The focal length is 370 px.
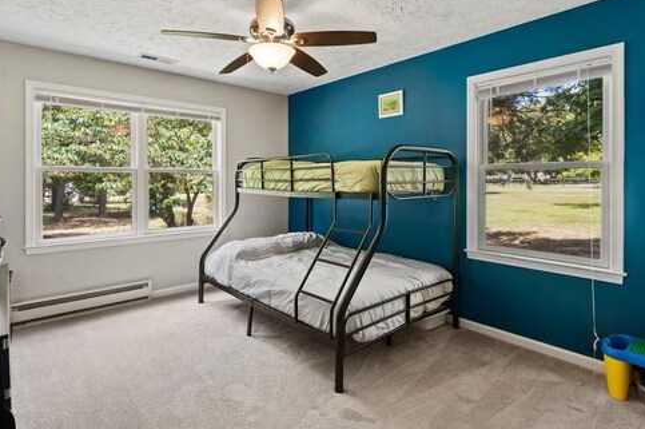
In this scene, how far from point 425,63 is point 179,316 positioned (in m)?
3.19

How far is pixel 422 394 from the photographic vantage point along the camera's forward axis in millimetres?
2239

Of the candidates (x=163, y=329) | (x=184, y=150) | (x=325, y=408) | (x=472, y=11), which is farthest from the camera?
(x=184, y=150)

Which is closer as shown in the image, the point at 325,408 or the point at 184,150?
the point at 325,408

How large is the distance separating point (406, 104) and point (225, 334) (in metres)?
2.62

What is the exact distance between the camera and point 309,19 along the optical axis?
2.52m

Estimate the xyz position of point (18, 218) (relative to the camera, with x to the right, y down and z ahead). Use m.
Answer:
(-2.57, 0.03, 3.01)

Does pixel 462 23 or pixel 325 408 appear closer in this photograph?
pixel 325 408

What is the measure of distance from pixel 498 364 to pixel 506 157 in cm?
153

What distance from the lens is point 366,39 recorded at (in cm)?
206

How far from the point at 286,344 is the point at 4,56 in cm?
325

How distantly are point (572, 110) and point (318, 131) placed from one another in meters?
2.59

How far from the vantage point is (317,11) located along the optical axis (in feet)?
7.85

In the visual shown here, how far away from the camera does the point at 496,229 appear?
3074mm

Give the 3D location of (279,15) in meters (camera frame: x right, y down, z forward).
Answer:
(-0.24, -1.13, 2.00)

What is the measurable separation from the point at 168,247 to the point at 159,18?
2.29m

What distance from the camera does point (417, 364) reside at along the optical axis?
2.60 m

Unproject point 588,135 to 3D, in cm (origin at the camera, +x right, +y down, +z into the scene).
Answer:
(180, -54, 254)

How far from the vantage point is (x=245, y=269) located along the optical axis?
3136mm

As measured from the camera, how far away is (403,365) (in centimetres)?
258

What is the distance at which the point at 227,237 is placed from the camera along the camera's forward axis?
14.2ft

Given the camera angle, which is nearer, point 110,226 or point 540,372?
point 540,372

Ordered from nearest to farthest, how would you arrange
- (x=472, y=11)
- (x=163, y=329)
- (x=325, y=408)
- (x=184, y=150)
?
(x=325, y=408) → (x=472, y=11) → (x=163, y=329) → (x=184, y=150)
